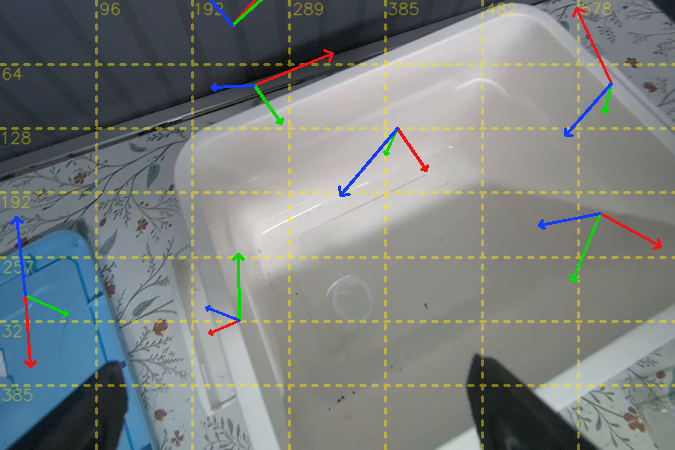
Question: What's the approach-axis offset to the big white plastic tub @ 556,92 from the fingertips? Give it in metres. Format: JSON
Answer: {"result_m": 0.230}

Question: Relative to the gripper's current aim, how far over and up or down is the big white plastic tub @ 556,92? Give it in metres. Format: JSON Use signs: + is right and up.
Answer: {"right_m": 0.220, "up_m": 0.015}

